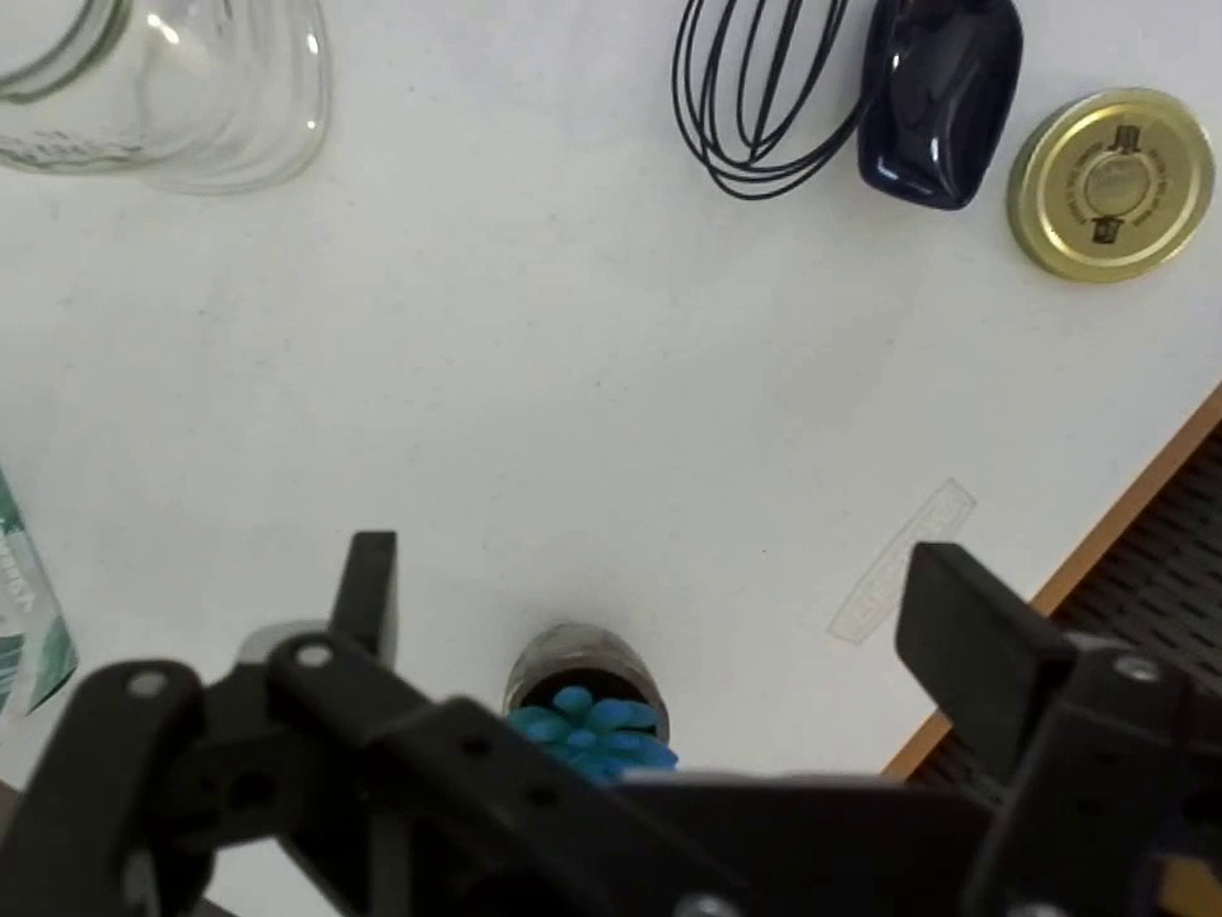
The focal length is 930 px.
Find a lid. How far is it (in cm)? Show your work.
Position in the image: (1111, 170)
Edge pixels: (1070, 104), (1151, 267)
Apparent size = √((1151 − 1070)² + (267 − 104)²) = 182 px
Real size ≈ 6.6 cm
Distance = focal length × real size ÷ apparent size = 930 × 6.6 ÷ 182 = 33.7 cm
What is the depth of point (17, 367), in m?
0.376
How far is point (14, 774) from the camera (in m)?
0.421
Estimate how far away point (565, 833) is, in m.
0.080
